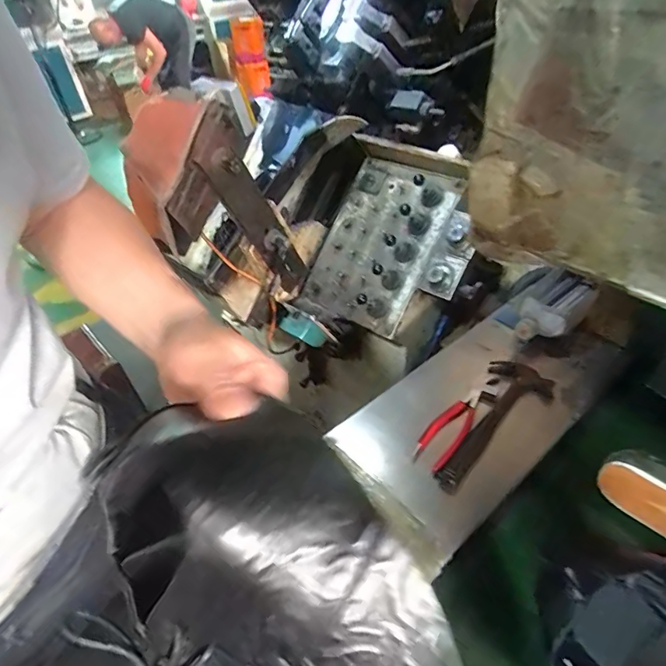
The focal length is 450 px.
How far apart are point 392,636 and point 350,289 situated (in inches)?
30.59

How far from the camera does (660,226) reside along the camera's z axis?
24.2 cm

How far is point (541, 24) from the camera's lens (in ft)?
0.78

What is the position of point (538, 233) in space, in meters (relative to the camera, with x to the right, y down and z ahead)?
(0.135, -0.066, 0.295)

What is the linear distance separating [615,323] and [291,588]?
767 millimetres

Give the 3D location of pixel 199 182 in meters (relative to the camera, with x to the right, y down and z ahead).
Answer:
(-0.210, -0.237, 0.704)

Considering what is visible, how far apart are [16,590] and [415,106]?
944mm

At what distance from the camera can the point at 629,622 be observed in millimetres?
453

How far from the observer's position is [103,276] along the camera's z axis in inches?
14.28

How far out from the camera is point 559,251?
0.29m

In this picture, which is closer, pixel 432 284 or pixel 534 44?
pixel 534 44

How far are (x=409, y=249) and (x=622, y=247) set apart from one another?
2.057 feet

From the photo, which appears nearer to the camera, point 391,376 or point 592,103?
point 592,103

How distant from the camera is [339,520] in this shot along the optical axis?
0.21 meters

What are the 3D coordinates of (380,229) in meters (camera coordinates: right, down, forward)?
(0.103, -0.222, 0.962)

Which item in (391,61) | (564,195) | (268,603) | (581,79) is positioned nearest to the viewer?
(268,603)

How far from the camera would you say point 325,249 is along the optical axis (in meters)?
1.00

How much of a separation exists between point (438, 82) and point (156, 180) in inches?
29.48

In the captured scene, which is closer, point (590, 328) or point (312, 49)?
point (590, 328)

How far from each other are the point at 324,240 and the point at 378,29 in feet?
1.35

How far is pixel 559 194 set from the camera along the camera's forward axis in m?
0.27

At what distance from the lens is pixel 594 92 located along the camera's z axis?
233 millimetres

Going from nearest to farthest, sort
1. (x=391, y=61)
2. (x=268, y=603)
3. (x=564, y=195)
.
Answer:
(x=268, y=603) < (x=564, y=195) < (x=391, y=61)
